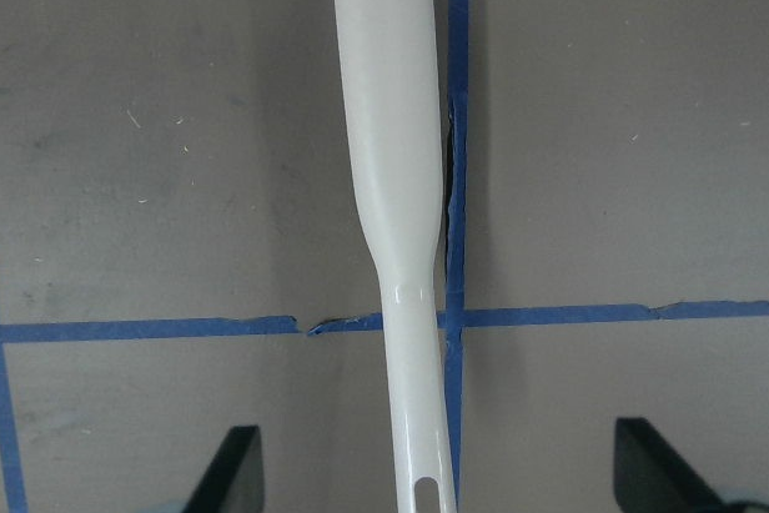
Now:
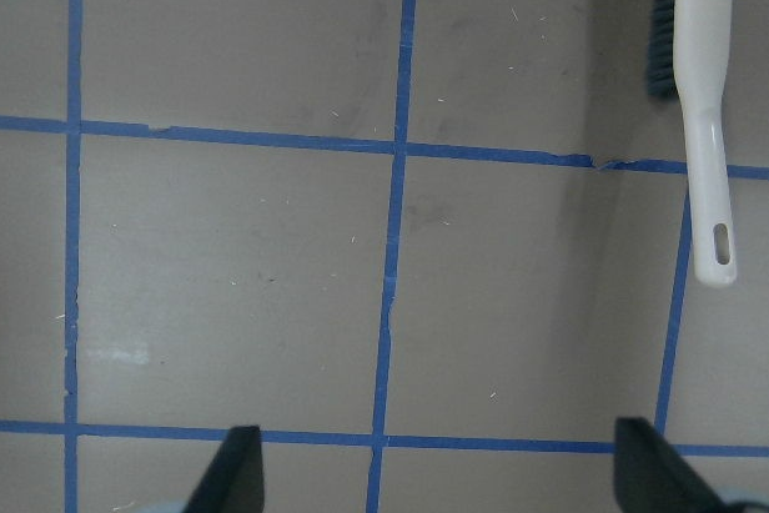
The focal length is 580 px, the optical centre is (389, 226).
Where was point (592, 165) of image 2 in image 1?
[295, 329]
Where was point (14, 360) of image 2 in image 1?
out of view
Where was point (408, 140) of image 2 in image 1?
[2, 322]
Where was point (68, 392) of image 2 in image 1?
out of view
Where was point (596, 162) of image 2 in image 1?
[301, 325]
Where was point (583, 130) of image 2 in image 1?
[274, 281]
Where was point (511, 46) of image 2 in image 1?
[136, 168]
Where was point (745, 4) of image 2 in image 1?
[508, 69]
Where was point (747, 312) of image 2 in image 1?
[555, 502]
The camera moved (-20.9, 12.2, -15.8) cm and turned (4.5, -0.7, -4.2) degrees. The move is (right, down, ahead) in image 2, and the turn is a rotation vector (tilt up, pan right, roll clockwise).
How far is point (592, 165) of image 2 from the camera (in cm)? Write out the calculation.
Match in image 1: (295, 329)
Lens distortion: small
Corrected for the turn = (295, 329) rotated by (-4.5, 0.7, 4.2) degrees = (292, 369)
Parallax in x = 292 - 592 = -300 px
Pixels from centre = 292 - 389 = -97 px
Depth = (focal length * move right - pixels from centre * move ahead) / parallax = (580 * (-20.9) - (-97) * (-15.8)) / (-300) = (-12122 - 1532.6) / (-300) = -13654.6 / (-300) = 45.5 cm
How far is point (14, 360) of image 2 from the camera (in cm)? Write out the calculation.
Match in image 1: out of view, so can't triangulate
Estimated depth: about 45.0 cm
